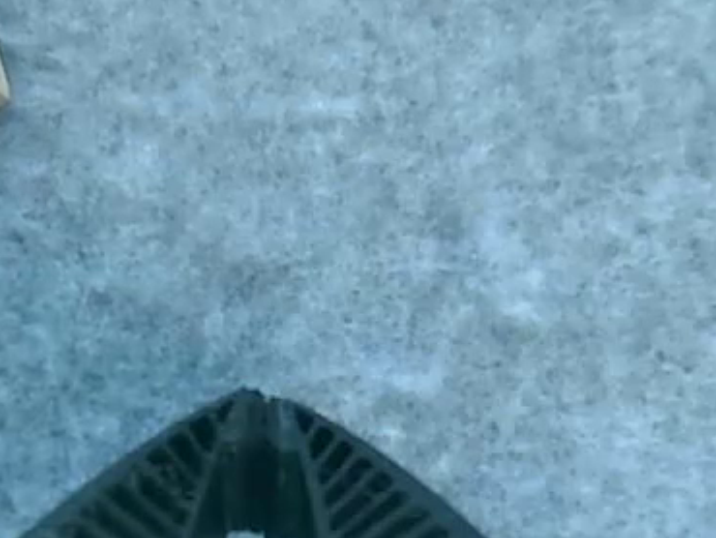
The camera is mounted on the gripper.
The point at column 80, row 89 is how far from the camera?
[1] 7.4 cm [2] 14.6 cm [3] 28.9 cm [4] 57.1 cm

[2]

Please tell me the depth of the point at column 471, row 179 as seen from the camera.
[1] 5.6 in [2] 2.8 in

[1]

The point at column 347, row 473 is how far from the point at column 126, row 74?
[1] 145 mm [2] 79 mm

[2]

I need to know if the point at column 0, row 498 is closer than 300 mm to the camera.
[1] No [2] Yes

[2]

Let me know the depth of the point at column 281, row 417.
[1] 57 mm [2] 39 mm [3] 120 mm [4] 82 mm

[3]

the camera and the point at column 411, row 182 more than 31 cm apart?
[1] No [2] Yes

[1]

